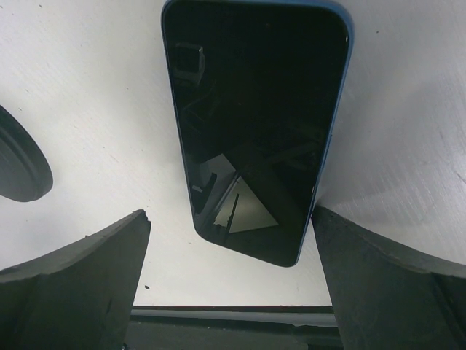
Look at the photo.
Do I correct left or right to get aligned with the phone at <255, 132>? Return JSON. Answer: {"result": "right"}
